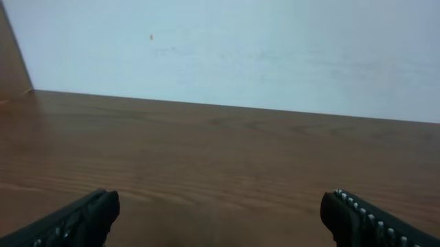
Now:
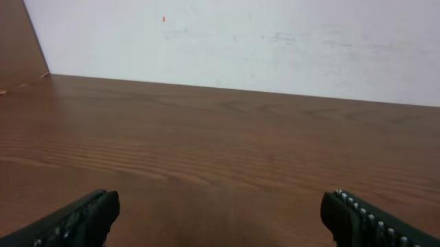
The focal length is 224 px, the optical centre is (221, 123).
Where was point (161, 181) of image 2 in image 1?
[146, 203]
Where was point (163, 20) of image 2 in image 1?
[151, 37]
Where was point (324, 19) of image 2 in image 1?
[306, 39]
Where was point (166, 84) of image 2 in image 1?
[154, 100]
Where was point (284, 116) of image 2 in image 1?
[270, 133]
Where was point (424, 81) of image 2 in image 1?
[401, 98]
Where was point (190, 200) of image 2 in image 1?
[176, 222]
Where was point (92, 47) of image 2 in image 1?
[78, 64]
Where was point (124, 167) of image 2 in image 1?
[108, 188]
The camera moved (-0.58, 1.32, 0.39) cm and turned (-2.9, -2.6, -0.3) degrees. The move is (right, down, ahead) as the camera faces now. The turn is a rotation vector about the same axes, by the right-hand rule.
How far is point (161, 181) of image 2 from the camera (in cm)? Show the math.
In image 1: (146, 203)
Lens distortion: small
Without the rotation = (146, 203) rotated by (2.9, 2.6, 0.3) degrees = (158, 189)
Parallax in y = 189 - 181 = 8 px, too small to triangulate
Estimated depth ≈ 32.1 cm
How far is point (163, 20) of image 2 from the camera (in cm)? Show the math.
In image 1: (151, 37)
Lens distortion: small
Without the rotation = (151, 37) rotated by (2.9, 2.6, 0.3) degrees = (161, 25)
Parallax in y = 25 - 20 = 5 px, too small to triangulate
Estimated depth ≈ 54.2 cm
